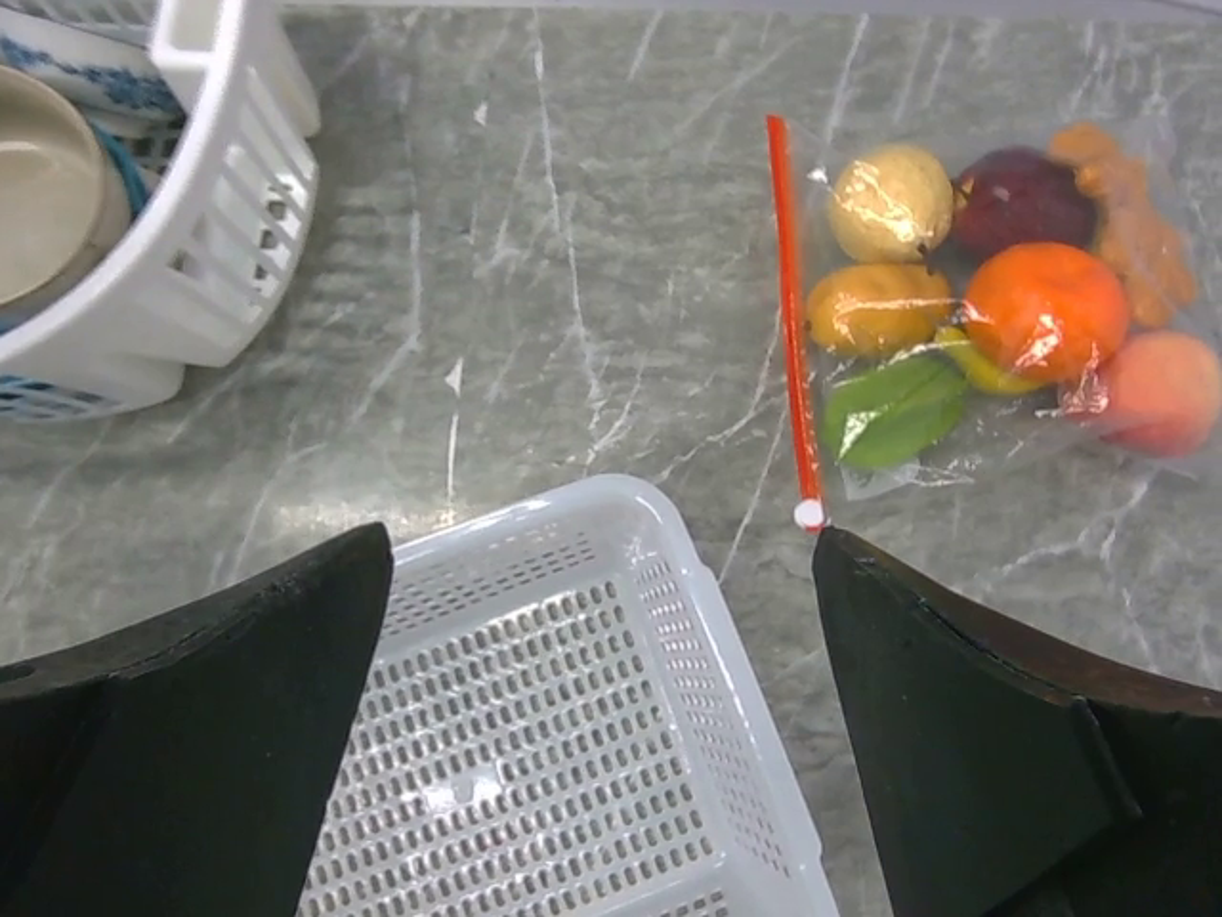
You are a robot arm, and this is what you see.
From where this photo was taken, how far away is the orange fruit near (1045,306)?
The orange fruit near (1045,306) sits about 0.401 m away.
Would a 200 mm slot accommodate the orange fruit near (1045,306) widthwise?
yes
